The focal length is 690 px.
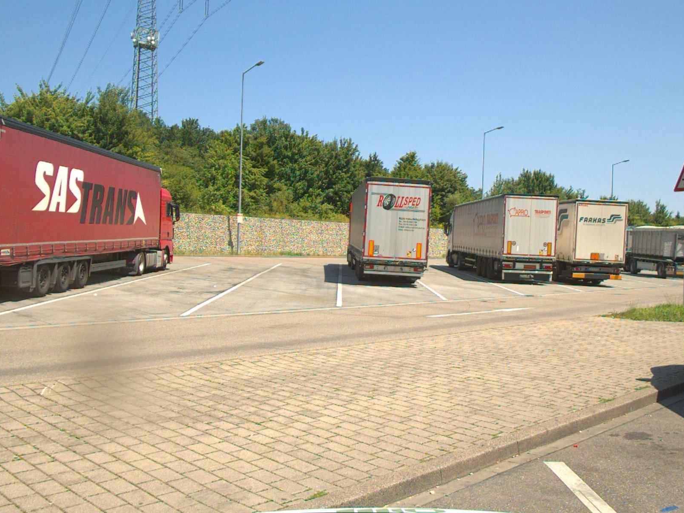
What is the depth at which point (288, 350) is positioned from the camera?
10225mm

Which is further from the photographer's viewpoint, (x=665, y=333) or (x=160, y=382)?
(x=665, y=333)

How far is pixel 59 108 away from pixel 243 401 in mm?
43038

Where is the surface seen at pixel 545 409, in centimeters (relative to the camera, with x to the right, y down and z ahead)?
(192, 137, 648)

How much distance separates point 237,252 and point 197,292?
27.6m

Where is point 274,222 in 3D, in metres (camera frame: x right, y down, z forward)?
(-5.02, -2.38, 51.30)

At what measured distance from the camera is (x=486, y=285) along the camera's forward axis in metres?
29.5

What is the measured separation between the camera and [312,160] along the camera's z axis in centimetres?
5861

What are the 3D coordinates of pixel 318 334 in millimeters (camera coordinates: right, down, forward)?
(-419, 1317, 12303)

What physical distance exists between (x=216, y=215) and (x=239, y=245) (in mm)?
2529

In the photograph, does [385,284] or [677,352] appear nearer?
[677,352]

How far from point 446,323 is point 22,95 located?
38708 mm

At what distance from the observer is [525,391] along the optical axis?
711cm

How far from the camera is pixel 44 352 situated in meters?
9.92

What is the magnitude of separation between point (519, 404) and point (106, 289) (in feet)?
54.1

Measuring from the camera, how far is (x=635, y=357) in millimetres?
9515

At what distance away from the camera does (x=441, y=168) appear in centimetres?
7288

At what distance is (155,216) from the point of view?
90.2 ft

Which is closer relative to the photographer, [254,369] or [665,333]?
[254,369]

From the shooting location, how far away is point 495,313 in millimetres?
17148

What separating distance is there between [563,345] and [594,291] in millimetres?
19254

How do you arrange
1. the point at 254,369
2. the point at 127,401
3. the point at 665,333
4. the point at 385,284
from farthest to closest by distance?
the point at 385,284, the point at 665,333, the point at 254,369, the point at 127,401

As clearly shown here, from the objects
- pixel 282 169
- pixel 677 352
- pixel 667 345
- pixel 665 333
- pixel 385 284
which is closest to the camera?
pixel 677 352
